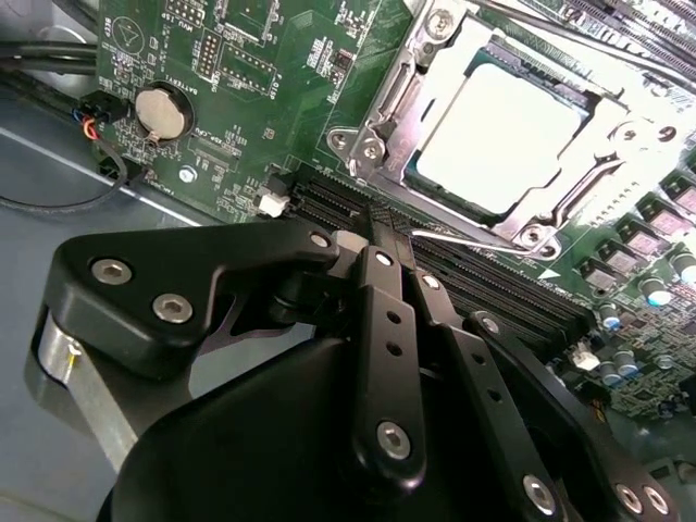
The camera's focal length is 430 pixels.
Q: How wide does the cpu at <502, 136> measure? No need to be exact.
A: 4 cm
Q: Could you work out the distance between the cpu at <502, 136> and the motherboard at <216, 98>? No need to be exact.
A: 10 cm
